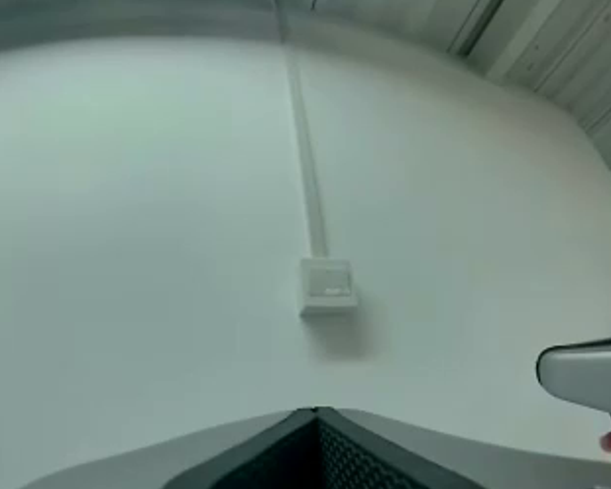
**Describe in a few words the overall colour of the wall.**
Pale, greenish white

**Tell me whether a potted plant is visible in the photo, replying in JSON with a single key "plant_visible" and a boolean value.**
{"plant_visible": false}

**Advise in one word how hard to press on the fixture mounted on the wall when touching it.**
Gently

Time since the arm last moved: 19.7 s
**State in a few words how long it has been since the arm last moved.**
19.7 seconds

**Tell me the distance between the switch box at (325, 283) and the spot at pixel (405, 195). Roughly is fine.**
0.33 metres

